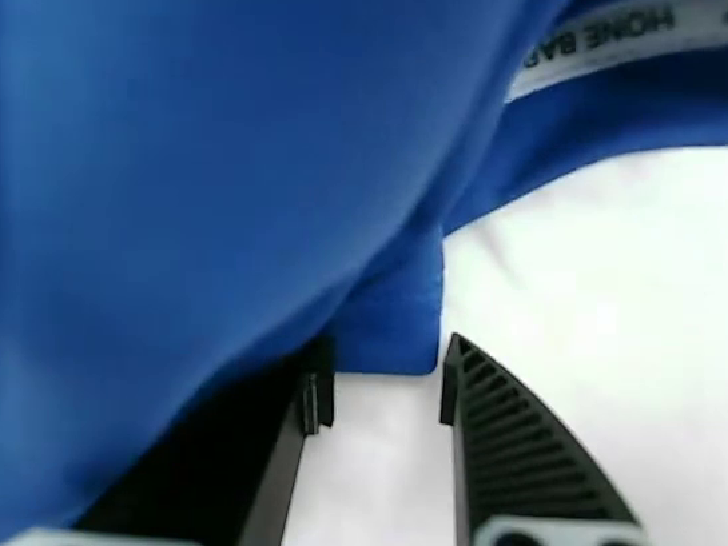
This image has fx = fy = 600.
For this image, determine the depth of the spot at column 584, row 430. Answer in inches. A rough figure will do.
5 inches
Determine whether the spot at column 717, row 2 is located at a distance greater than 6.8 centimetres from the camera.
yes
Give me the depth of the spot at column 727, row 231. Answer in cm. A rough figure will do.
12 centimetres
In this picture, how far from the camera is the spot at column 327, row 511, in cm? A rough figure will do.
14 centimetres
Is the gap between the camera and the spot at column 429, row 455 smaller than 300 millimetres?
yes
